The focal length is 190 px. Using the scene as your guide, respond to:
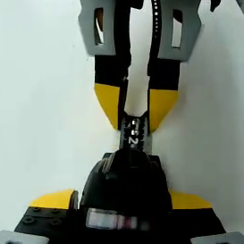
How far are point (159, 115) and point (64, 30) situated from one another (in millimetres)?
180

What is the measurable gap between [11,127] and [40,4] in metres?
0.224

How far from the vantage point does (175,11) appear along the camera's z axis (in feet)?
0.337

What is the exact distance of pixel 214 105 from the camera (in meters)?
0.178

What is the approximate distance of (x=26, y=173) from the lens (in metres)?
0.168

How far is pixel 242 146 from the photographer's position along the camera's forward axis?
0.161 m

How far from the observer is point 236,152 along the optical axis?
160 mm

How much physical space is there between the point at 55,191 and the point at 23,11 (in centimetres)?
30.1

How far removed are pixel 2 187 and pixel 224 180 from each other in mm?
223

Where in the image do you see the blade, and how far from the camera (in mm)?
(136,139), 165 mm

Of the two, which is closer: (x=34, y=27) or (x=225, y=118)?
(x=225, y=118)

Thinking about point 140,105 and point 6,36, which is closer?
point 140,105

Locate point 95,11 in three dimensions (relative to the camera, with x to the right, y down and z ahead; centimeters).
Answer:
(-1.9, -7.5, 11.2)

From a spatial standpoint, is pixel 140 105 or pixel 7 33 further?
pixel 7 33

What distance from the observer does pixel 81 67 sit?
20.5 cm

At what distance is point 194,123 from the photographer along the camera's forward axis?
17.4 cm

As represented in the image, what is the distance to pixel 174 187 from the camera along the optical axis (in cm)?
15.6

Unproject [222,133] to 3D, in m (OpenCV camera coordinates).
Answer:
(0.098, 0.013, 0.168)
